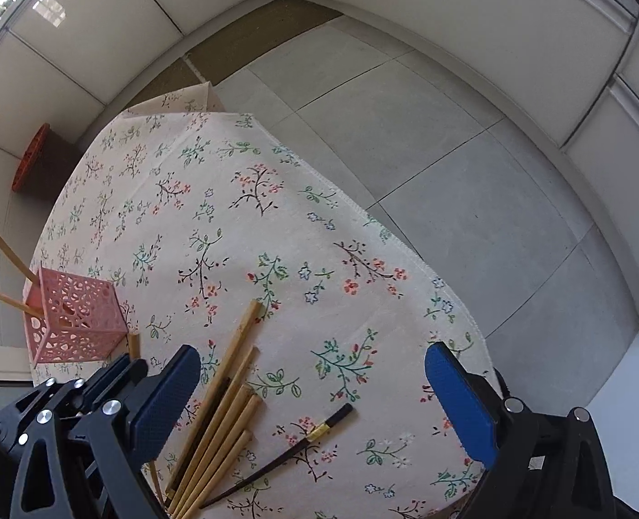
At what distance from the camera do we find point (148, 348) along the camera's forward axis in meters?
0.227

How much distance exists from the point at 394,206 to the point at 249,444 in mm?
421

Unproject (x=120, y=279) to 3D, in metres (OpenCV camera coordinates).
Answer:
(-0.223, 0.020, 0.257)

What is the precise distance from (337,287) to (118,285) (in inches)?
9.72

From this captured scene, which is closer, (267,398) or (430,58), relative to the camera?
(267,398)

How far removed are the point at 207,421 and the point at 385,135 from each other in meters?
0.547

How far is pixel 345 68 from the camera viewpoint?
0.581 m

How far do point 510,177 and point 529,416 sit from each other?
0.529 meters

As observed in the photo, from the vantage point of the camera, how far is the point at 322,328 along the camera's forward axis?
19.4 cm

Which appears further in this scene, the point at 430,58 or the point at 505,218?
the point at 430,58

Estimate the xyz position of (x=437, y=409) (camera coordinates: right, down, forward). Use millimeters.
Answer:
(81, 102, 160)

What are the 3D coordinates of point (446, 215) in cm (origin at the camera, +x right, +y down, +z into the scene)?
(22.0, -7.8, 45.0)

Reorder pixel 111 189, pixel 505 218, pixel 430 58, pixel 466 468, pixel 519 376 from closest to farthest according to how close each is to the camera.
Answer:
pixel 466 468 → pixel 111 189 → pixel 519 376 → pixel 505 218 → pixel 430 58

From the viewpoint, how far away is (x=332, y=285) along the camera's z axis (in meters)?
0.198

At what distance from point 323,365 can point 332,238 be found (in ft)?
0.310

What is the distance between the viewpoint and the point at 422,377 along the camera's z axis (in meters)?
0.169

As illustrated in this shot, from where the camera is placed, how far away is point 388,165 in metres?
0.496

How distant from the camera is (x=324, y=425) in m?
0.172

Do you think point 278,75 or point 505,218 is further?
point 278,75

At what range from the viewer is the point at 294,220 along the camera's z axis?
0.718 ft

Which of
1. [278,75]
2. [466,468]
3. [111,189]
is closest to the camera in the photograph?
[466,468]

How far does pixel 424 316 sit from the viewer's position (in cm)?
19.2

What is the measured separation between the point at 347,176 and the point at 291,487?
485 mm
